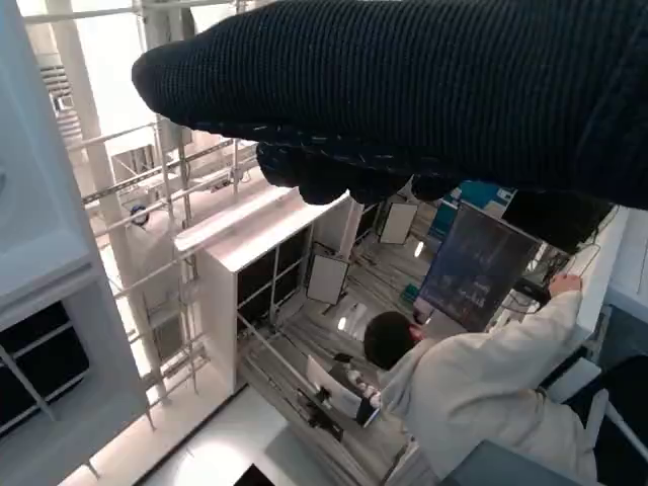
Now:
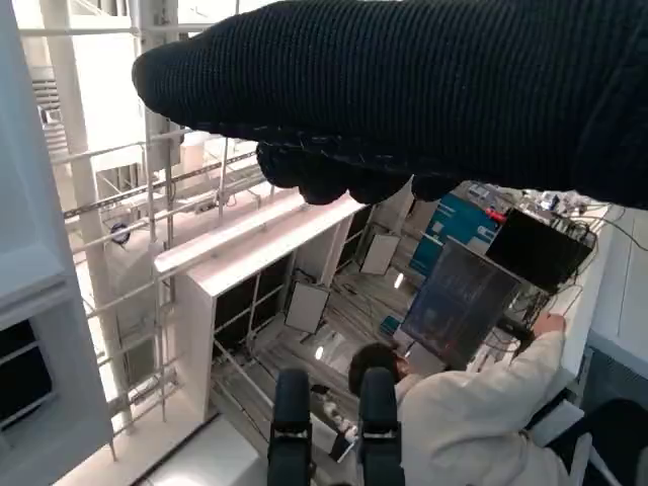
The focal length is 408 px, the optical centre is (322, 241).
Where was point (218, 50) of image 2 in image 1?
on the gripper
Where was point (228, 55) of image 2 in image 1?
on the gripper
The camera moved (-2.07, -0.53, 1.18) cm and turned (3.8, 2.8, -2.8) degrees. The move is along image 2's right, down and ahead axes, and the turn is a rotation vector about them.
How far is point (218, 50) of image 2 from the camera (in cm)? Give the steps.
Match in image 1: it moves with the camera, so can't triangulate
Depth ≈ 7.7 cm
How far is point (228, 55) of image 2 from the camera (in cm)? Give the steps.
Match in image 1: it moves with the camera, so can't triangulate
Depth ≈ 7.6 cm
